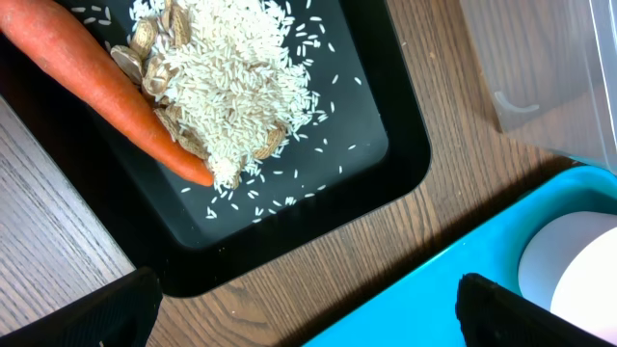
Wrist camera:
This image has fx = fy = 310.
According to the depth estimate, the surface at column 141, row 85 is 0.18 m from the camera.
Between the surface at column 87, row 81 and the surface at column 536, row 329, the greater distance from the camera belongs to the surface at column 87, row 81.
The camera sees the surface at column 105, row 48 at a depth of 0.17 m.
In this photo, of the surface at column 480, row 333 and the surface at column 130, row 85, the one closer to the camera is the surface at column 480, row 333.
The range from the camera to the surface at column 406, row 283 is 0.26 m.
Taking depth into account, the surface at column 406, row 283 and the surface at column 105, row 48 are 0.27 m apart.
